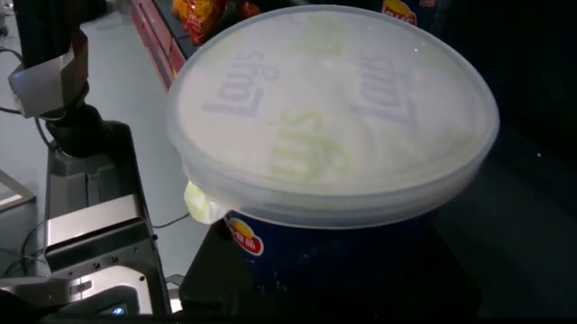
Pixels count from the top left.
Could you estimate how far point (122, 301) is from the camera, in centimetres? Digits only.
43.1
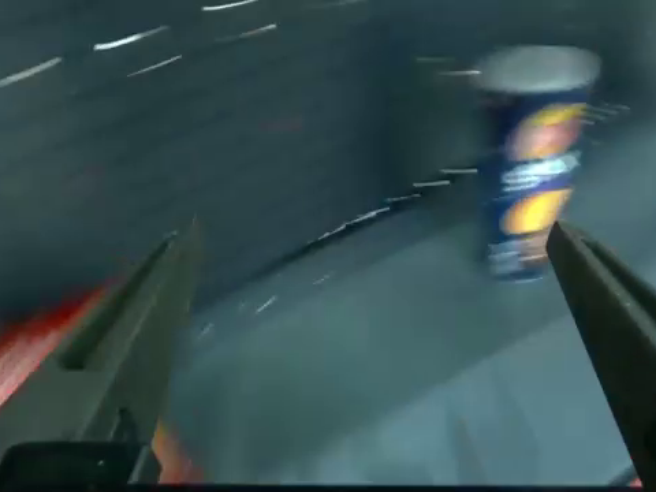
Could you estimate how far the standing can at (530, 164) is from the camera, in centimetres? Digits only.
36.2
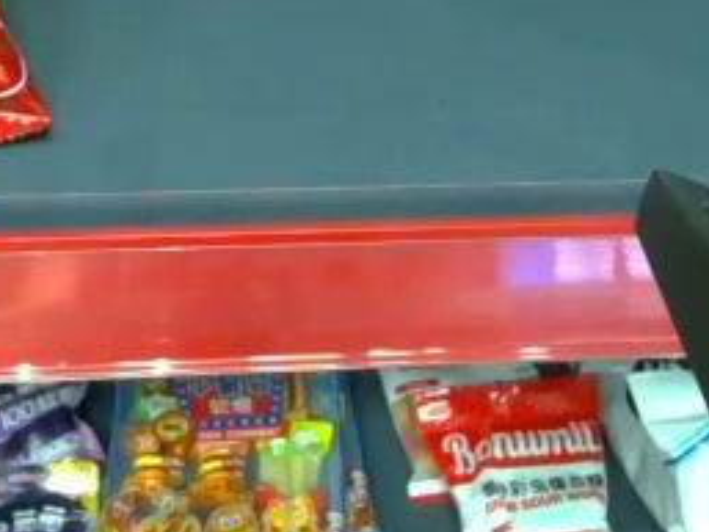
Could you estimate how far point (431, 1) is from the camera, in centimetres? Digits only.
32.2
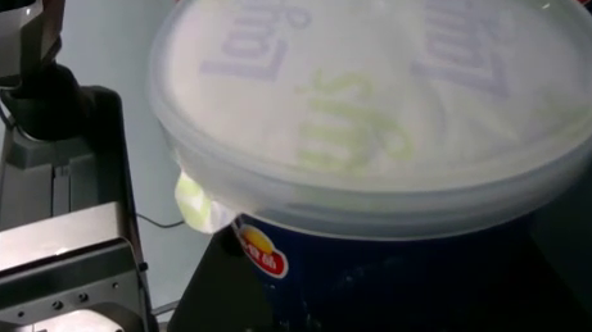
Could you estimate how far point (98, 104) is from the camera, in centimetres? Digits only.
61.5
